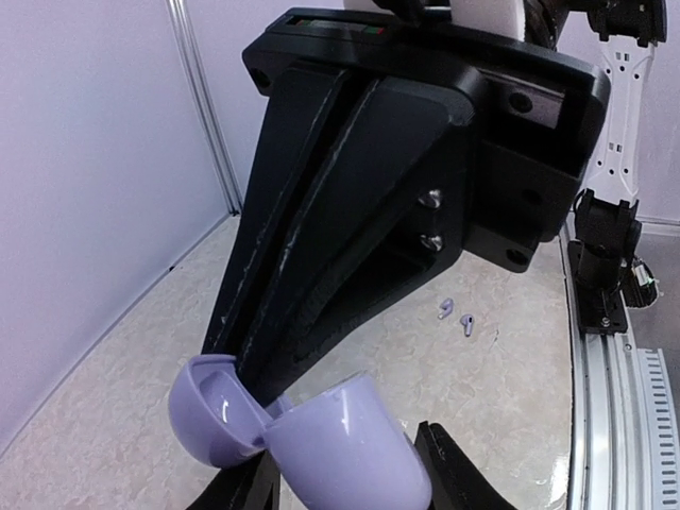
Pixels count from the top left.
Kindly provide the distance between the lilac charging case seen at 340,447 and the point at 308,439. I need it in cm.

about 0.7 cm

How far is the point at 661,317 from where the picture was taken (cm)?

about 37.5 cm

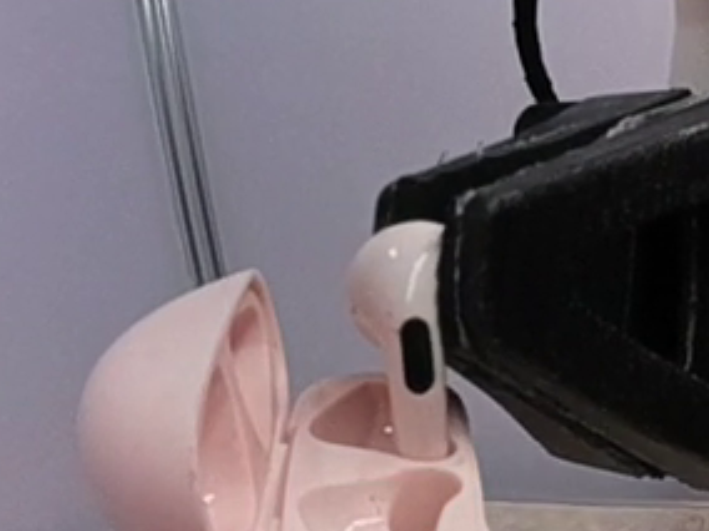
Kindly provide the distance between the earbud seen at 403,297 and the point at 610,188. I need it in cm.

about 2.9 cm

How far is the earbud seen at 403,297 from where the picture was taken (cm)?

about 9.1 cm

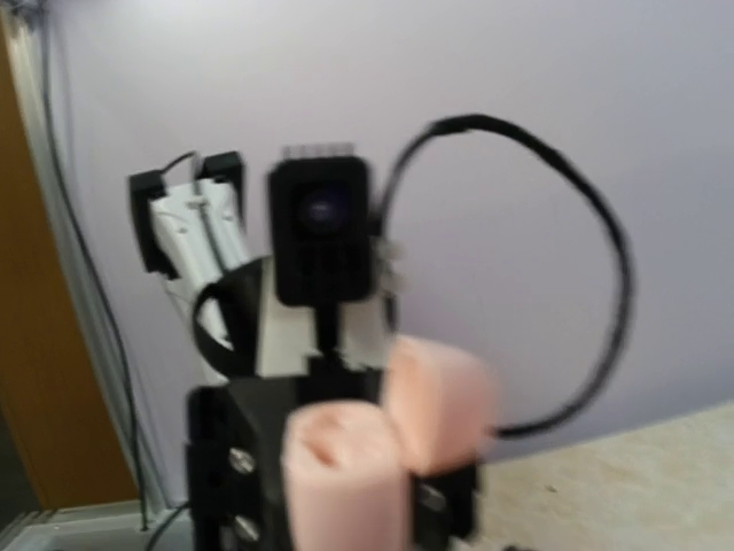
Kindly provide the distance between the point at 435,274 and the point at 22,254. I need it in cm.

about 111.7 cm

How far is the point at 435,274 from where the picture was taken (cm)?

about 71.6 cm

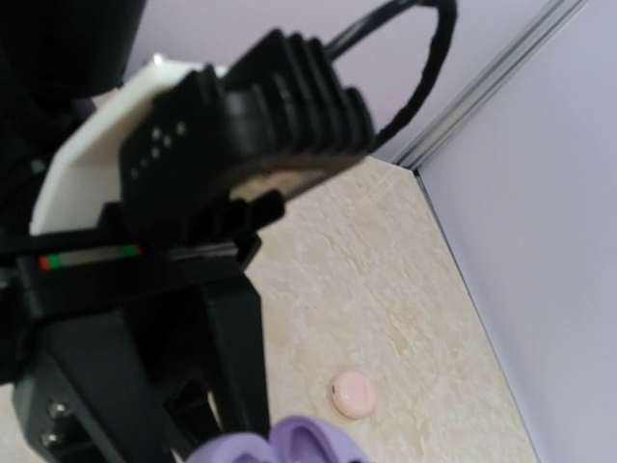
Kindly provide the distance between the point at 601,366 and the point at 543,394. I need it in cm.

about 9.7 cm

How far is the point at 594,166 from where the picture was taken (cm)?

about 62.9 cm

